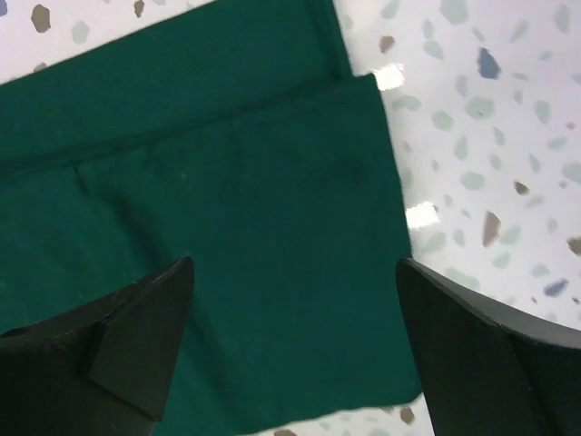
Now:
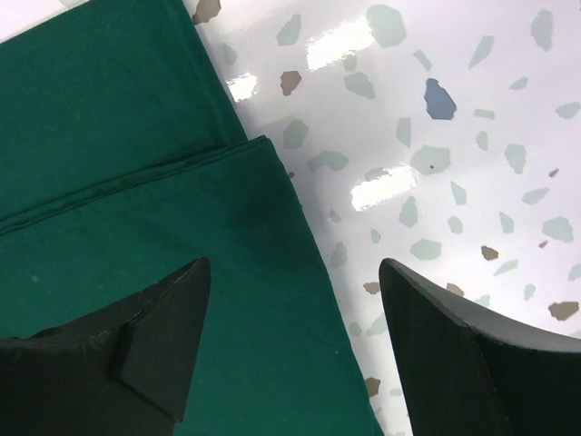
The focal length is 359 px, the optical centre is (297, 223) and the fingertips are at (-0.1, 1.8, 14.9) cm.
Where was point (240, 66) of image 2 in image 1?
[354, 31]
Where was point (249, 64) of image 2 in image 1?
[360, 30]
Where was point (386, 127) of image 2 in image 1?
[449, 81]
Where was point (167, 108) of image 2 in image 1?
[303, 53]
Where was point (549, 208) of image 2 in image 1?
[567, 154]
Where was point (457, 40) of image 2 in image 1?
[502, 22]
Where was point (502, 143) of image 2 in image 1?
[533, 100]
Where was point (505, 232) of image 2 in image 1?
[533, 172]
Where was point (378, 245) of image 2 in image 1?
[436, 173]
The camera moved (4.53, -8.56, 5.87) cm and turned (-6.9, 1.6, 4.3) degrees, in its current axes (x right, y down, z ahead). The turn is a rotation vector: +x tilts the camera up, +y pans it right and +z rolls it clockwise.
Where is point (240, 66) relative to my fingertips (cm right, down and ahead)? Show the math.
Match in image 1: (354, 31)
Lens distortion: small
With the camera's turn undone = (354, 31) rotated by (6.9, -1.6, -4.3) degrees = (330, -32)
Parallax in y = -32 - 66 = -98 px
Pixels from centre = -32 - 223 = -255 px
Depth = (focal length · move down - pixels from centre · move ahead) / parallax = (359 · (-8.56) - (-255) · 5.87) / (-98) = (-3073.04 - (-1496.85)) / (-98) = -1576.19 / (-98) = 16.1 cm
Right of the camera = (x - centre x) · depth / focal length = (240 - 297) · 16.1 / 359 = -2.6 cm
Down from the camera = (y - centre y) · depth / focal length = (66 - 223) · 16.1 / 359 = -7.0 cm
Offset = (right, down, depth) - fingertips = (-2.6, -7.0, 16.1) - (-0.1, 1.8, 14.9) = (-2.5, -8.8, 1.2) cm
Between the fingers? no
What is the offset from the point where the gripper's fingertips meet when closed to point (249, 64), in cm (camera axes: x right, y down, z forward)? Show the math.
Match in image 1: (360, 30)
Lens distortion: small
With the camera's turn undone = (360, 30) rotated by (6.9, -1.6, -4.3) degrees = (337, -33)
Parallax in y = -33 - 64 = -97 px
Pixels from centre = -33 - 223 = -256 px
Depth = (focal length · move down - pixels from centre · move ahead) / parallax = (359 · (-8.56) - (-256) · 5.87) / (-97) = (-3073.04 - (-1502.72)) / (-97) = -1570.32 / (-97) = 16.2 cm
Right of the camera = (x - centre x) · depth / focal length = (249 - 297) · 16.2 / 359 = -2.2 cm
Down from the camera = (y - centre y) · depth / focal length = (64 - 223) · 16.2 / 359 = -7.2 cm
Offset = (right, down, depth) - fingertips = (-2.2, -7.2, 16.2) - (-0.1, 1.8, 14.9) = (-2.1, -9.0, 1.3) cm
Between the fingers? no
